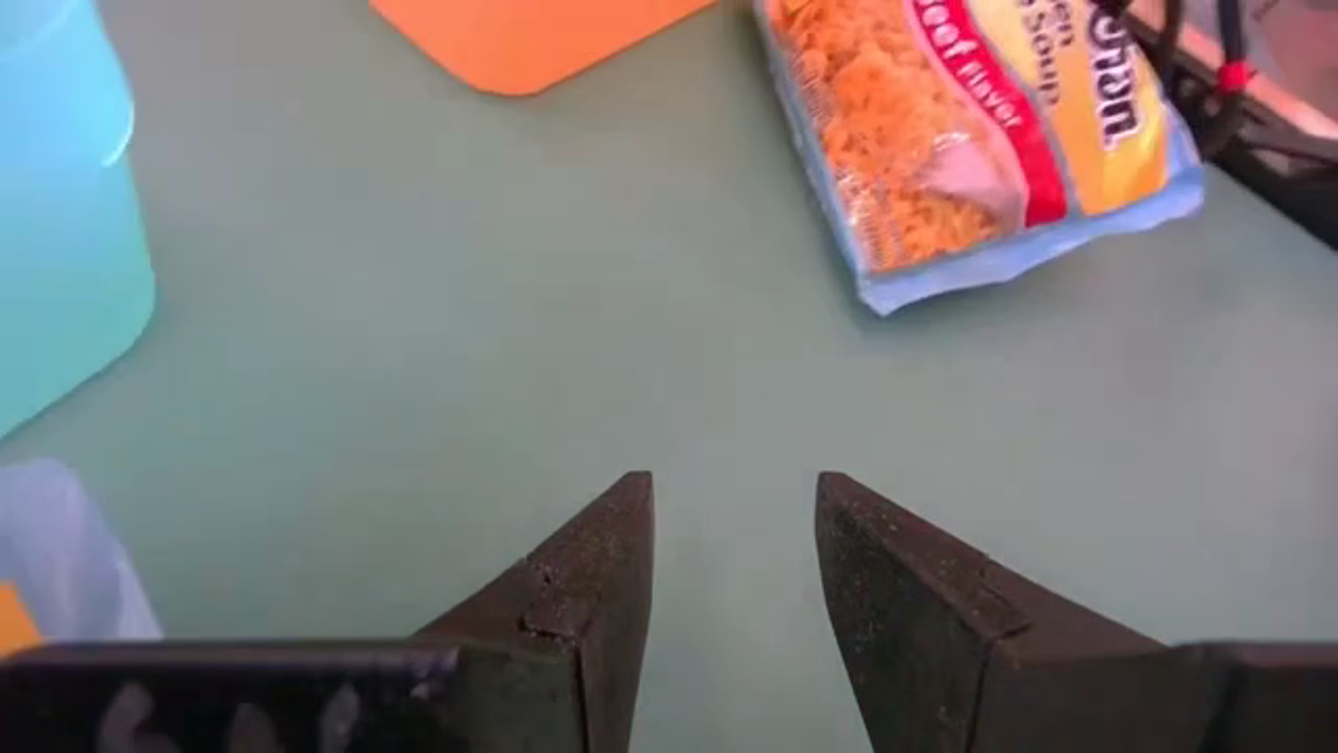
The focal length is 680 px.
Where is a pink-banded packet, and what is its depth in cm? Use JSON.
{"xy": [983, 126], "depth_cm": 19.8}
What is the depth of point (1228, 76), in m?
0.283
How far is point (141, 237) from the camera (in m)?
0.112
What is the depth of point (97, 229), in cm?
10.1
